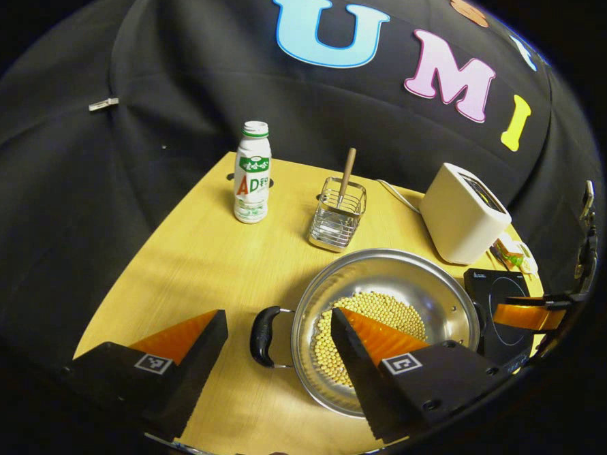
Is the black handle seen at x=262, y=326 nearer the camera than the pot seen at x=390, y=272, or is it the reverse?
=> the black handle
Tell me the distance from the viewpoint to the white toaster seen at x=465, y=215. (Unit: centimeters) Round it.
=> 32 cm
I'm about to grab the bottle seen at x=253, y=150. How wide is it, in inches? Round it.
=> 2 in
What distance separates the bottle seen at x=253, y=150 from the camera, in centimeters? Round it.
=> 32 cm
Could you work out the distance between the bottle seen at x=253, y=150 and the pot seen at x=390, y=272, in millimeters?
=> 293 mm
